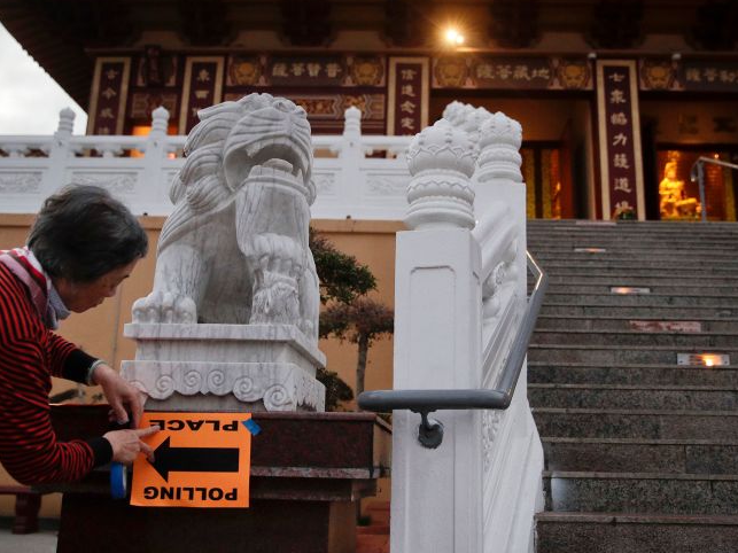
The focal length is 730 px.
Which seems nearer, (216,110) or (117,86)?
(216,110)

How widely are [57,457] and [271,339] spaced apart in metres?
0.76

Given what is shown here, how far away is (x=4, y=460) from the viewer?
1635mm

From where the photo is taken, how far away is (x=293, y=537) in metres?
2.17

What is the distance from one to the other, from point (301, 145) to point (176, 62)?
10.5m

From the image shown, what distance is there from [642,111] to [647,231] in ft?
19.1

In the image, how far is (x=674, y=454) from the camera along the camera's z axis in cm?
359

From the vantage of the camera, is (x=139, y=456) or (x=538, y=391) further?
(x=538, y=391)

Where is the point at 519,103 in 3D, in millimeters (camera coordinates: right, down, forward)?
(2769, -3181, 13244)

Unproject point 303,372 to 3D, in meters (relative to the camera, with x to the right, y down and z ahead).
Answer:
(-0.22, 0.32, 2.43)

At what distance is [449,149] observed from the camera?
2671 mm

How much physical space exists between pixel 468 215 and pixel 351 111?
6.30 m

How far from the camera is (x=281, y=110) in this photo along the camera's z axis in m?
2.57

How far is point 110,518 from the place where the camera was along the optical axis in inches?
87.7

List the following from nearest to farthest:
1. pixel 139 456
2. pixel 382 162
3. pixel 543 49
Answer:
pixel 139 456 → pixel 382 162 → pixel 543 49

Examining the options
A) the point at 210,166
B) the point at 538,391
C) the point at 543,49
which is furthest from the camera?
the point at 543,49

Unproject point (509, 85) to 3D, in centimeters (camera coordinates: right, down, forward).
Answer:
(232, -317, 1192)

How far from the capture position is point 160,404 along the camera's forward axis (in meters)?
2.26

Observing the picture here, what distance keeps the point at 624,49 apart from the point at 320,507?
11539 mm

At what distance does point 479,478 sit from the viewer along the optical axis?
7.45 feet

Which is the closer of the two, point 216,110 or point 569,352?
point 216,110

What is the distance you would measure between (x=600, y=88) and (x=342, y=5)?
14.8 feet

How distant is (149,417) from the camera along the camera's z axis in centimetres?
214
